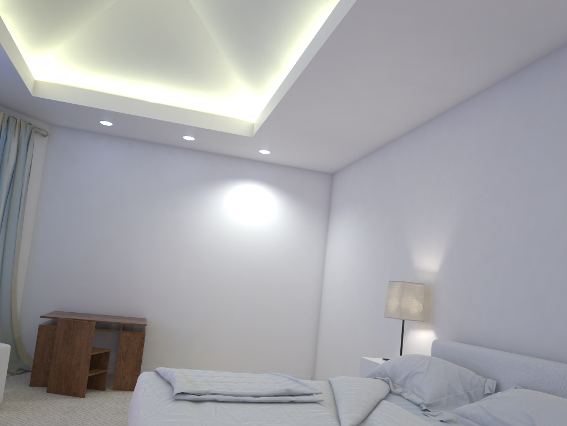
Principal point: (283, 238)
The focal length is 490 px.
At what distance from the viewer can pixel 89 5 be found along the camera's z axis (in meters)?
3.84

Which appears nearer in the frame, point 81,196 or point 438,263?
point 438,263

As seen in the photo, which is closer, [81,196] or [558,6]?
[558,6]

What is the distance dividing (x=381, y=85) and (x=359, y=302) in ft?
7.07

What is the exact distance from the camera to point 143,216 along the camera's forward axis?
5.30 m

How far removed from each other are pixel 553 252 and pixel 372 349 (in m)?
2.12

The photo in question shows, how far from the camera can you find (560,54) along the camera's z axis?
2.69 meters

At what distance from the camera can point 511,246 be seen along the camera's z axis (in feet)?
9.42

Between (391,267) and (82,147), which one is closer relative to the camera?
(391,267)

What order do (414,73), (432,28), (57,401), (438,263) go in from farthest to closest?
(57,401), (438,263), (414,73), (432,28)

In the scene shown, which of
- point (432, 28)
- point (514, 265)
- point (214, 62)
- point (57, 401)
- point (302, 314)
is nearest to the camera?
point (432, 28)

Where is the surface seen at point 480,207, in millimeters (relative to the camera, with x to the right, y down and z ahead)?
(1282, -209, 3183)

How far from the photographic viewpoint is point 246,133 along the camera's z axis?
15.8ft

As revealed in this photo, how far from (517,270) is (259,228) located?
329cm

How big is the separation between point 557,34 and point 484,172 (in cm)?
90

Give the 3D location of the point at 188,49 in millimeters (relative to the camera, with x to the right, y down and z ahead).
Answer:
(-835, -1671, 4312)

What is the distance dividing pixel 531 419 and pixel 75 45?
14.1 ft

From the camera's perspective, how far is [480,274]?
3.10 metres

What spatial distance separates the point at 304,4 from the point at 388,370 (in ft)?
7.73

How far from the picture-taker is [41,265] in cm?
499

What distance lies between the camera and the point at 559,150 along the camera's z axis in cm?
262

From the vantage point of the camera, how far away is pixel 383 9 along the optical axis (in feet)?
8.27

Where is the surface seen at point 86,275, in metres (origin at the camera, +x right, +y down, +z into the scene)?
(-2.05, 0.37, 5.10)
